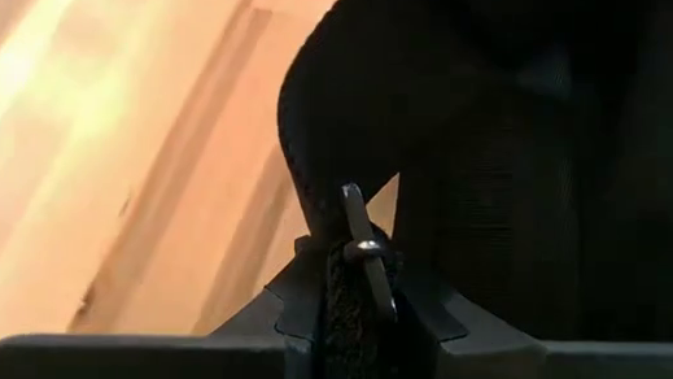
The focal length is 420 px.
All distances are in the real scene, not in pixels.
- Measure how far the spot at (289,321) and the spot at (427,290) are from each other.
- About 1 in apart.
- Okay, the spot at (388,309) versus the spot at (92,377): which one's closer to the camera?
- That's the spot at (92,377).
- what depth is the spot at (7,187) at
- I'd say 7 in.
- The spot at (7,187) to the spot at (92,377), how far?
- Close to 7 in.
